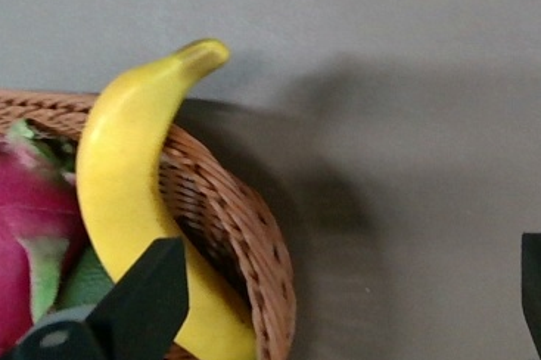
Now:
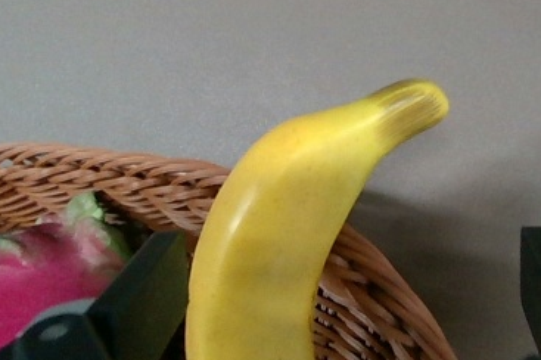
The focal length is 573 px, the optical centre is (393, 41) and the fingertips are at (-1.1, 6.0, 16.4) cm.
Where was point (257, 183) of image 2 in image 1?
[104, 113]
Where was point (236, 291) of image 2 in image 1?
[99, 181]
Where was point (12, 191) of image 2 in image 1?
out of view
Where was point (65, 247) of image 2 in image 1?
[9, 157]
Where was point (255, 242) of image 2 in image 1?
[107, 149]
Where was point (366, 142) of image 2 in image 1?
[172, 82]
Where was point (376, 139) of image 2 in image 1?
[179, 80]
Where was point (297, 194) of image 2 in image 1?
[129, 118]
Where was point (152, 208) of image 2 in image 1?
[68, 127]
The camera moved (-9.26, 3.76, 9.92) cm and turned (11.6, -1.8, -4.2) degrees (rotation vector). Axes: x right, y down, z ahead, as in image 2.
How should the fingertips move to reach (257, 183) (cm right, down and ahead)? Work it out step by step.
Same point in image 1: (104, 113)
Lens distortion: small
Corrected for the turn = (104, 113) rotated by (-11.6, 1.8, 4.2) degrees = (105, 212)
Parallax in x = 105 − 257 = -152 px
Pixels from centre = 105 − 393 = -288 px
Depth = (focal length × move right − pixels from centre × move ahead) / parallax = (573 × (-9.26) − (-288) × 9.92) / (-152) = (-5305.98 − (-2856.96)) / (-152) = -2449.02 / (-152) = 16.1 cm
Right of the camera = (x − centre x) × depth / focal length = (257 − 393) × 16.1 / 573 = -3.8 cm
Down from the camera = (y − centre y) × depth / focal length = (183 − 41) × 16.1 / 573 = 4.0 cm
From the fingertips = (right, down, depth) − fingertips = (-3.8, 4.0, 16.1) − (-1.1, 6.0, 16.4) = (-2.7, -2.0, -0.3) cm
Between the fingers? no
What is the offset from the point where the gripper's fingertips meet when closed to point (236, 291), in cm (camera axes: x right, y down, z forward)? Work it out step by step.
Same point in image 1: (99, 181)
Lens distortion: small
Corrected for the turn = (99, 181) rotated by (-11.6, 1.8, 4.2) degrees = (88, 285)
Parallax in x = 88 − 236 = -148 px
Pixels from centre = 88 − 393 = -305 px
Depth = (focal length × move right − pixels from centre × move ahead) / parallax = (573 × (-9.26) − (-305) × 9.92) / (-148) = (-5305.98 − (-3025.6)) / (-148) = -2280.38 / (-148) = 15.4 cm
Right of the camera = (x − centre x) × depth / focal length = (236 − 393) × 15.4 / 573 = -4.2 cm
Down from the camera = (y − centre y) × depth / focal length = (291 − 41) × 15.4 / 573 = 6.7 cm
From the fingertips = (right, down, depth) − fingertips = (-4.2, 6.7, 15.4) − (-1.1, 6.0, 16.4) = (-3.1, 0.7, -1.0) cm
Between the fingers? maybe
